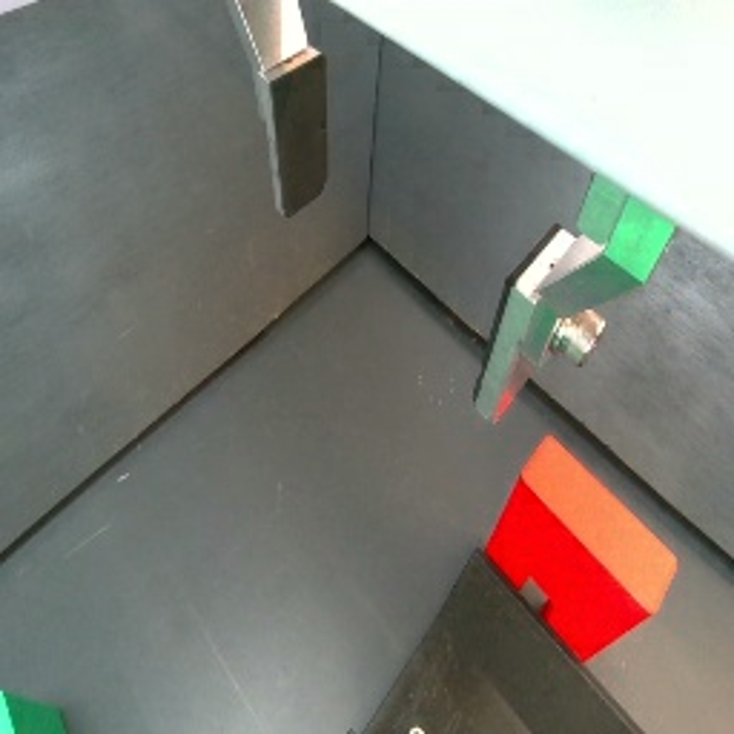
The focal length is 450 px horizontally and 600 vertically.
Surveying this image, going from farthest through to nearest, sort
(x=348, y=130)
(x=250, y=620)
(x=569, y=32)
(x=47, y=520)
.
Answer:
1. (x=348, y=130)
2. (x=47, y=520)
3. (x=250, y=620)
4. (x=569, y=32)

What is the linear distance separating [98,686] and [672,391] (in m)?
0.37

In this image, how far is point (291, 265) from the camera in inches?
14.56

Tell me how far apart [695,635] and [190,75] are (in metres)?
0.43

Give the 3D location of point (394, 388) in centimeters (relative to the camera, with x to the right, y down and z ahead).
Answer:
(2.7, 1.0, 34.2)

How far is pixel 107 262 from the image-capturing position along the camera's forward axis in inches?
11.78

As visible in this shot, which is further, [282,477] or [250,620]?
[282,477]

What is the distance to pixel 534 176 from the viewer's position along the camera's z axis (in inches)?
12.85

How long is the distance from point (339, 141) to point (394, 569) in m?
0.27

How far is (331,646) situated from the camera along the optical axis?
0.850 ft

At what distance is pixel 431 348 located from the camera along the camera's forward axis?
0.36 meters

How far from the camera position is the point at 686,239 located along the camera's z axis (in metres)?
0.28

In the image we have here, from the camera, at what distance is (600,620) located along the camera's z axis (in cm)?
19.9

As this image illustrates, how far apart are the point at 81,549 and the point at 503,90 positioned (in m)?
0.31

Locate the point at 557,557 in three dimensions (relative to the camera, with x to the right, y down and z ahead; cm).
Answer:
(9.1, 6.4, 20.3)

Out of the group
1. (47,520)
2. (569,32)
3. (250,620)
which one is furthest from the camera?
(47,520)

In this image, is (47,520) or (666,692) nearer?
(666,692)

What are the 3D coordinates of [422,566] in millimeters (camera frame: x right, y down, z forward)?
(40, 92, 281)

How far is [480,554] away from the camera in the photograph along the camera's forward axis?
0.25 metres

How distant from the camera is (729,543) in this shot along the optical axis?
0.27 meters

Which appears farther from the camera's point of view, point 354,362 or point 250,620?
point 354,362

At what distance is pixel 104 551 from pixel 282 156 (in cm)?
23.3

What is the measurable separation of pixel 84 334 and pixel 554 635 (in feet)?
1.03
